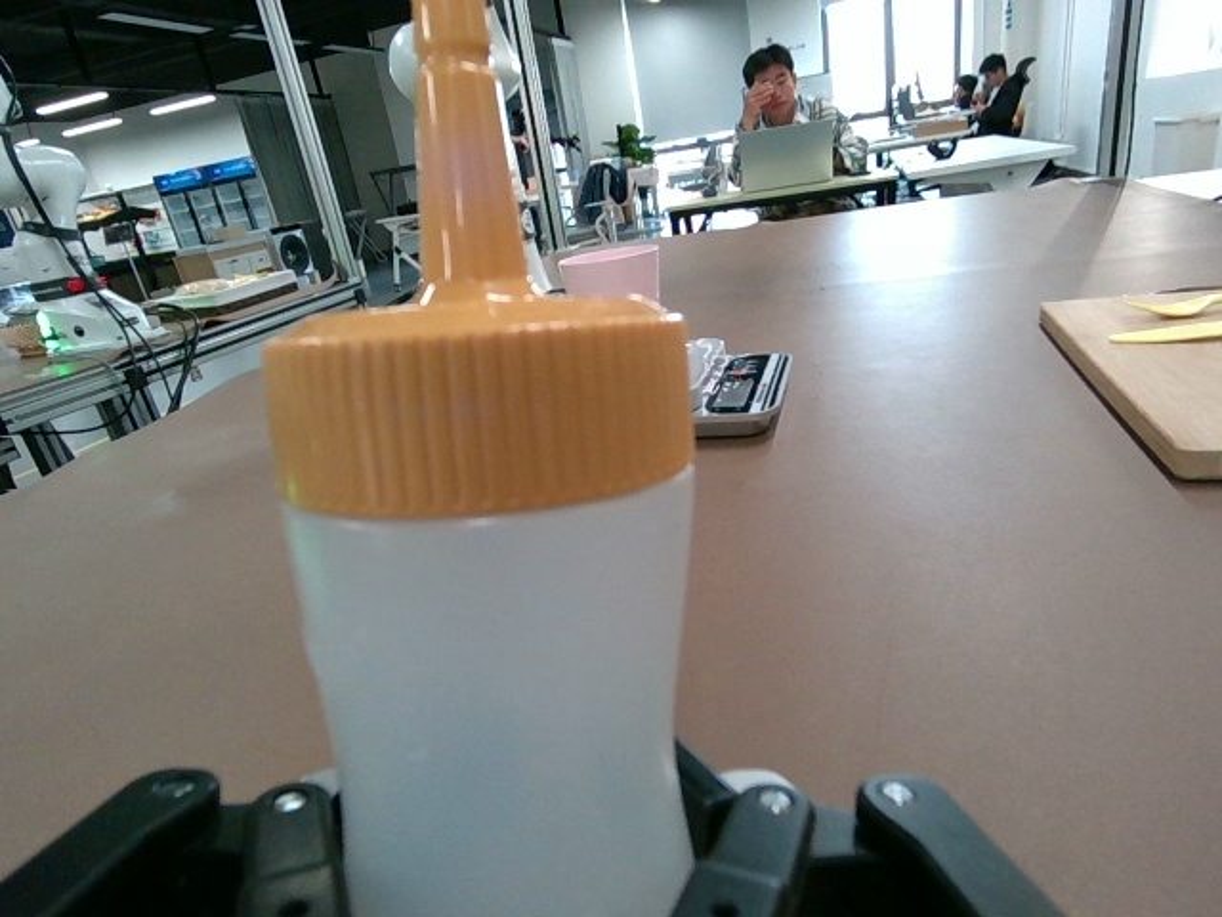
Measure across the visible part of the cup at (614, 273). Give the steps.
Actual size ≈ 7.3 cm
Opposite edges: (560, 273), (659, 273)
Size in the image = 659 - 560 = 99 px
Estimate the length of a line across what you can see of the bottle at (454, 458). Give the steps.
Actual size ≈ 4.6 cm
Opposite edges: (275, 458), (690, 458)
Size in the image = 690 - 275 = 415 px
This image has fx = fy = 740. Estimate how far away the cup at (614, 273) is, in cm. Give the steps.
Depth = focal length × actual size / size in the image = 740 × 7.3 / 99 = 54.6 cm
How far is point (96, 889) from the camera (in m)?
0.084
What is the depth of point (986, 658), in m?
0.269
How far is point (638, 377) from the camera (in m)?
0.077
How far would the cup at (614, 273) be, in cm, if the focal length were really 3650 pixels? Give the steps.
Depth = focal length × actual size / size in the image = 3650 × 7.3 / 99 = 269.1 cm
